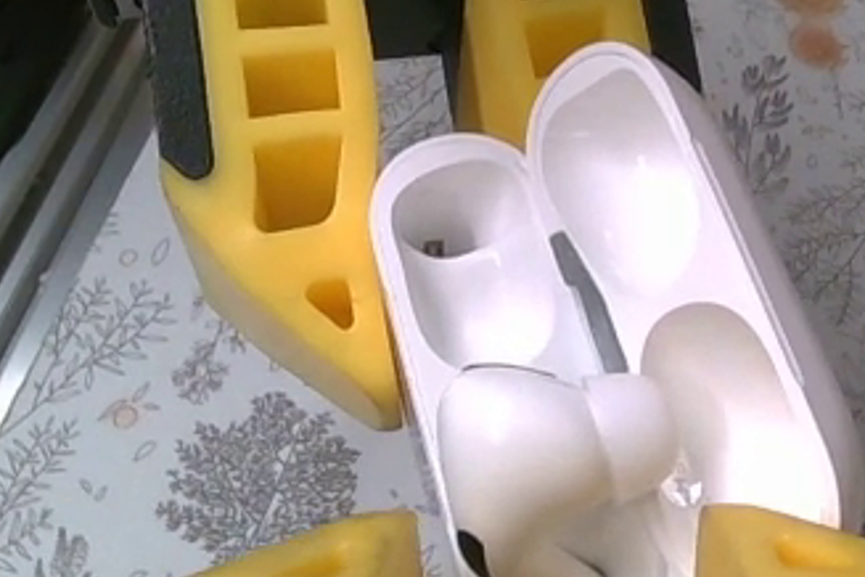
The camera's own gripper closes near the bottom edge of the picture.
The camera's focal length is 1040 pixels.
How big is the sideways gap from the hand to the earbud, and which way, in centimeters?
0.2 centimeters to the left
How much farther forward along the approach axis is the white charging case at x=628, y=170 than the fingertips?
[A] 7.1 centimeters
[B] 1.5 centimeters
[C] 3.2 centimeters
C
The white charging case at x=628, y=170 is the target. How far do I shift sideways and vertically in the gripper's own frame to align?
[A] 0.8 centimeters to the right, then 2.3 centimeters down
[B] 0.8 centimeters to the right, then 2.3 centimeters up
B
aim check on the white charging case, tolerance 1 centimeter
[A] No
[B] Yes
A
